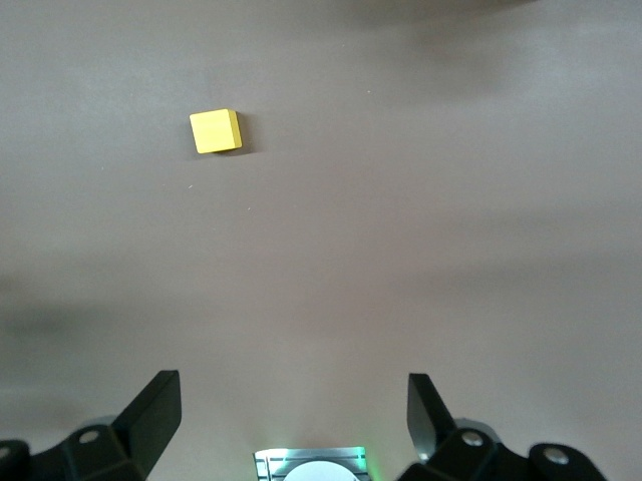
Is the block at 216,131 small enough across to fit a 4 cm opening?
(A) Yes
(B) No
B

